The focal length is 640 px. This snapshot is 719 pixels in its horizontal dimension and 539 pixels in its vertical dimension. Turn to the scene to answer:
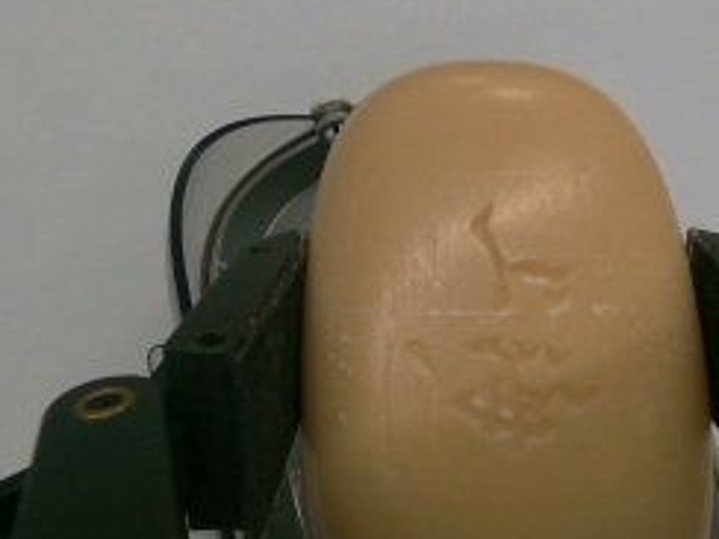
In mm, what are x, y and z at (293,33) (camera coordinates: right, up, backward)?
(-22, 81, -218)

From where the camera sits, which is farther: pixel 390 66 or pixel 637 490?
pixel 390 66

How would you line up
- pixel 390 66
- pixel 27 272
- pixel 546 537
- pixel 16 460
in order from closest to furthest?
1. pixel 546 537
2. pixel 16 460
3. pixel 27 272
4. pixel 390 66

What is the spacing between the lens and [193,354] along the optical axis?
2.66 inches

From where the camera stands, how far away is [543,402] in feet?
0.242

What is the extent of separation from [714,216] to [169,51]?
18.2 centimetres

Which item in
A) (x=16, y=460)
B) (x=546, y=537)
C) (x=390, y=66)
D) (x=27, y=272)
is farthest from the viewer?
(x=390, y=66)

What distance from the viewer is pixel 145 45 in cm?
21.7

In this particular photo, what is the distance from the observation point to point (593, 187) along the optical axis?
0.083m

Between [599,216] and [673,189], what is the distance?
0.409ft

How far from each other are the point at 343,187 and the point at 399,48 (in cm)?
14.1

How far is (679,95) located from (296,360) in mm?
177

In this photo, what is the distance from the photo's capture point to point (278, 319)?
79 millimetres

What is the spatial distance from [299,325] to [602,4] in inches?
7.64

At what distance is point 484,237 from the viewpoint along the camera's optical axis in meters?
0.080

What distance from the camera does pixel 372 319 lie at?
0.261 feet

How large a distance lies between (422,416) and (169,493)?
0.099 ft

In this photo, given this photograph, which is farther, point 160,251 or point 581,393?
point 160,251

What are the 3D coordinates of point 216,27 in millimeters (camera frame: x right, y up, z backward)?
(-48, 83, -220)

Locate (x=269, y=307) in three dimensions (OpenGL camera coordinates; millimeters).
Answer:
(-10, -4, -77)

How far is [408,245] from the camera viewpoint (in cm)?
8.1

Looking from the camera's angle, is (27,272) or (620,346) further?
(27,272)

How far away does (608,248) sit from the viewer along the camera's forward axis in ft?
0.260
